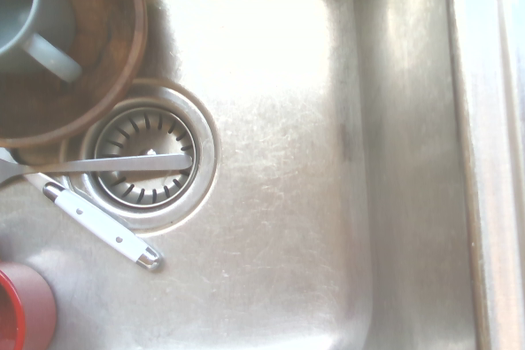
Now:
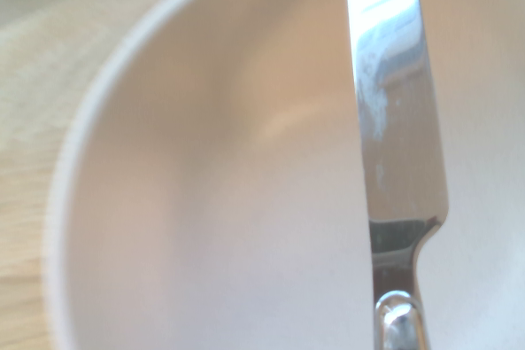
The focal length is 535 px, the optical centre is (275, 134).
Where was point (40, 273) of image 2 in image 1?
out of view
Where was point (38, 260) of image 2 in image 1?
out of view
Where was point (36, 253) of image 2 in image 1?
out of view
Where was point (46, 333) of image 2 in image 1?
out of view
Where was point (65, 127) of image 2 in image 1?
out of view
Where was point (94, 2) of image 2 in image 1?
out of view
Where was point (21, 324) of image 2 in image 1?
out of view
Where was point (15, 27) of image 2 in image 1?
out of view
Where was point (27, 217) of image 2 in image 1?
out of view
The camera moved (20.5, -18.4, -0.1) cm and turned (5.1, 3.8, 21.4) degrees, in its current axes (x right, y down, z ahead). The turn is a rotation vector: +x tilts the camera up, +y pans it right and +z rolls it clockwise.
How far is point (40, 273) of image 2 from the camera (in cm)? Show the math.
Same point in image 1: out of view, so can't triangulate
Depth ≈ 22.9 cm
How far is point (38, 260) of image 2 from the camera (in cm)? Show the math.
Same point in image 1: out of view, so can't triangulate
Depth ≈ 22.9 cm
